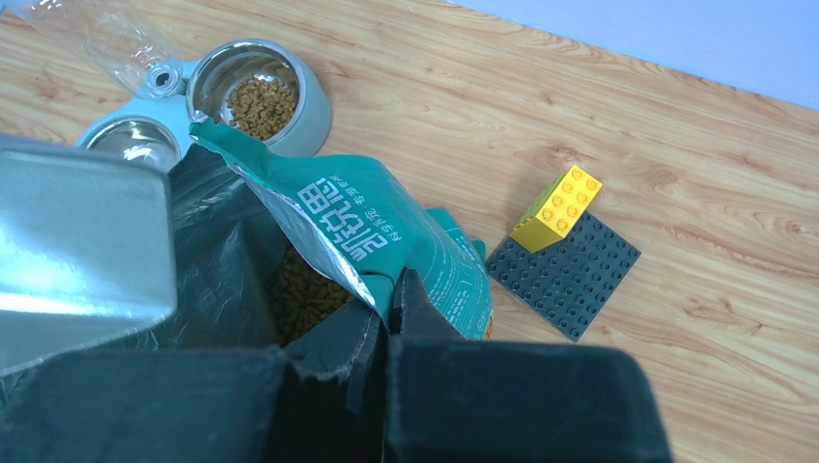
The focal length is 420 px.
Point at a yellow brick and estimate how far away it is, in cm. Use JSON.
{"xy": [550, 219], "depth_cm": 36.9}
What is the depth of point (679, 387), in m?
0.45
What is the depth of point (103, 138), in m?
0.46
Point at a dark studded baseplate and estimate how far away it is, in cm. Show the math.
Pixel: (564, 279)
Edges: (529, 305), (596, 218)
Size in pixels = √((596 - 529)² + (305 - 218)²) = 110 px
Real size ≈ 12.7 cm
Distance = focal length × real size / size in pixels = 420 × 12.7 / 110 = 48.5 cm
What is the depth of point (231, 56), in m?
0.47
